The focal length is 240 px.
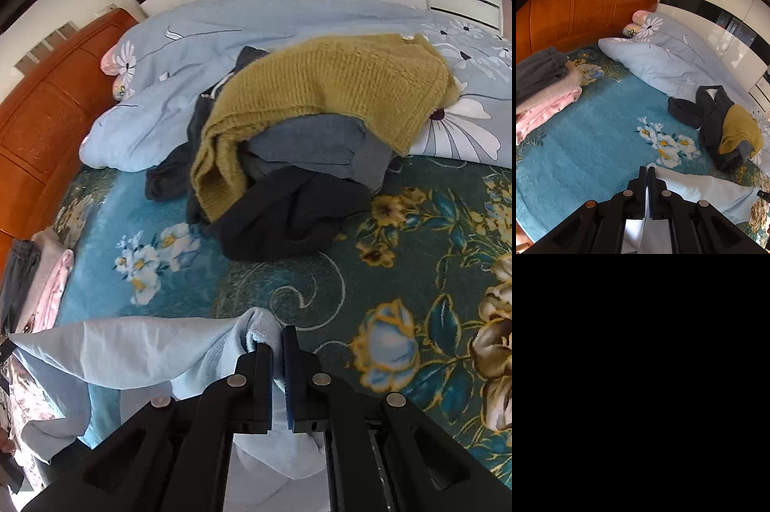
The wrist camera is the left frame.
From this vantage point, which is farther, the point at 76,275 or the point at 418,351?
the point at 76,275

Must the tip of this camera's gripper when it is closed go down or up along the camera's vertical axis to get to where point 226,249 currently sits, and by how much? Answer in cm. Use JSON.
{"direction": "up", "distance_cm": 5.2}

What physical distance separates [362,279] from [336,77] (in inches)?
8.02

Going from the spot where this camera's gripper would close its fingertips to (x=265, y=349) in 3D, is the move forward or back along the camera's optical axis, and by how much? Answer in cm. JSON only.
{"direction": "back", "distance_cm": 2.7}

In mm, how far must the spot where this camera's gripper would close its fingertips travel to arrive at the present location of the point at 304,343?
119

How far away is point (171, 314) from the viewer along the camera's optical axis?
31.8 centimetres

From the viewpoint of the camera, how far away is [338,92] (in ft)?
0.579

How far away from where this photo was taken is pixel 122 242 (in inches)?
17.69

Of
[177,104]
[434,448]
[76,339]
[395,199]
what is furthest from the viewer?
[177,104]

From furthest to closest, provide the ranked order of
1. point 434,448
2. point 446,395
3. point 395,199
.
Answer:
1. point 395,199
2. point 446,395
3. point 434,448

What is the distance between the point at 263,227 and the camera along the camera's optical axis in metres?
0.255

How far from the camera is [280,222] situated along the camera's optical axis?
25.2 cm

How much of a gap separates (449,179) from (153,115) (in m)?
0.594

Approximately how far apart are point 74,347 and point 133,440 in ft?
0.736

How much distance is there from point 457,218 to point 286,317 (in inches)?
9.00

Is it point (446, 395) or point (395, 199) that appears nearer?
point (446, 395)

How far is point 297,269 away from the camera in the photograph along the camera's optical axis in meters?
0.263

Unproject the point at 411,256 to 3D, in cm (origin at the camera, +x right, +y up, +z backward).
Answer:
(16.1, 0.2, -21.4)

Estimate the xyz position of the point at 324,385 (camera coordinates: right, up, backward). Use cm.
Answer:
(2.3, -4.4, -7.1)

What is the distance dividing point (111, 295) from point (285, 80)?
17.61 inches

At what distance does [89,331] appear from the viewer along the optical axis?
0.648 ft

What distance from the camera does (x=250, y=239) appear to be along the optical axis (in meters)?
0.262

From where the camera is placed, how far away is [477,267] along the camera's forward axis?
0.174 m

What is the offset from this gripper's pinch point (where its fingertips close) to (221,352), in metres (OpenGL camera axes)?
(-0.032, -0.015, -0.014)

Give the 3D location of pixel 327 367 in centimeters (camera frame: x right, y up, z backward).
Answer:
(6.9, -10.9, -21.0)

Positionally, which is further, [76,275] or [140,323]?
[76,275]

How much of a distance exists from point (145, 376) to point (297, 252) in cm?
19.3
